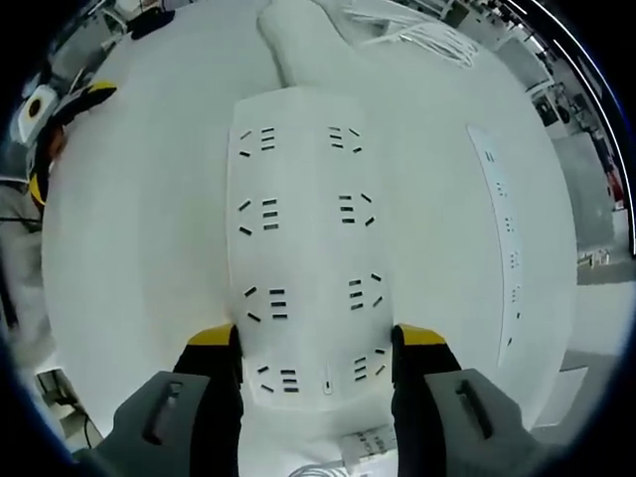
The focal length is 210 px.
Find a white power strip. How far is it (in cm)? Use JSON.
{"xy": [308, 229], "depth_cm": 11.0}
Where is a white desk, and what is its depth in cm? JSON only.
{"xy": [139, 248], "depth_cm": 11.7}
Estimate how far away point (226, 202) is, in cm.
12.7
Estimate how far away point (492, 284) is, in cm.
15.2
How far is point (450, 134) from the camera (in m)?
0.164
